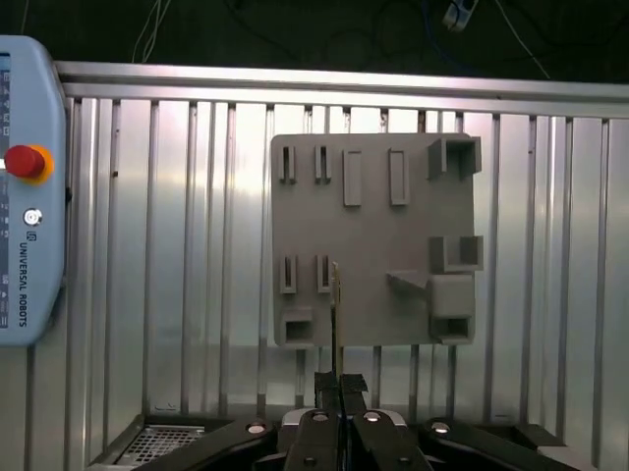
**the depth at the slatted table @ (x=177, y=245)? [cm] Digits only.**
40.2

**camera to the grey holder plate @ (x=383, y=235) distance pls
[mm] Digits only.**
398

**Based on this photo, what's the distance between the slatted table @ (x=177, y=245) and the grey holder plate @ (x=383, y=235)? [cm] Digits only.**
21.2

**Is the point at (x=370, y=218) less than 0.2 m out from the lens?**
no

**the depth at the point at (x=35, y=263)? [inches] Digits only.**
14.3

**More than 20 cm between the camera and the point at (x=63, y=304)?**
yes

